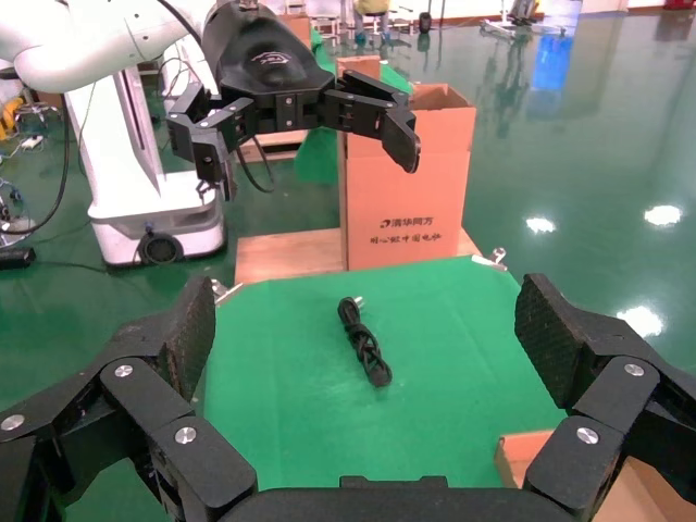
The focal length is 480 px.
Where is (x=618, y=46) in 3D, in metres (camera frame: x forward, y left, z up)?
(4.771, -2.691, 2.143)

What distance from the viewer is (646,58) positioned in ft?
14.478

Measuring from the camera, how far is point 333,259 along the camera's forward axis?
212.6 centimetres

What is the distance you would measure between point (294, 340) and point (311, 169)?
1.754m

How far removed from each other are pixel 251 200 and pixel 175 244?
0.581m

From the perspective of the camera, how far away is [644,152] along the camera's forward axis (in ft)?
9.681

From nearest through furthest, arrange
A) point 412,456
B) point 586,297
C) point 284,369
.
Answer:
1. point 412,456
2. point 284,369
3. point 586,297

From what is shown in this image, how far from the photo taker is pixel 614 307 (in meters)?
1.796

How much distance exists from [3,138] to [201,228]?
8.040 feet

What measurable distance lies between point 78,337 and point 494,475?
1698 mm

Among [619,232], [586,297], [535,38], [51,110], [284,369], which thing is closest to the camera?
[284,369]

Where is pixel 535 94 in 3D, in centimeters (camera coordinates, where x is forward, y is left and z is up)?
(381.4, -149.3, 133.2)

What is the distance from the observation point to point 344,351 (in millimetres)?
783

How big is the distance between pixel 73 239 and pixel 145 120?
0.777 metres

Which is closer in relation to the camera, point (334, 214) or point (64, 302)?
point (64, 302)

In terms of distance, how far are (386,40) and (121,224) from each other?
12.443ft

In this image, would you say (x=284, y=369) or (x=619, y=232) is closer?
(x=284, y=369)

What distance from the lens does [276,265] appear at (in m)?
2.093

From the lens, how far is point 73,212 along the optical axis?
8.606ft

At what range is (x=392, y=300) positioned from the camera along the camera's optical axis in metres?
0.895

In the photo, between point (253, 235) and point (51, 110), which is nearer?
point (253, 235)

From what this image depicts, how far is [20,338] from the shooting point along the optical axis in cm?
178.5

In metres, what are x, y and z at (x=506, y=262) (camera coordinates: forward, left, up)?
(2.044, -0.675, -0.007)
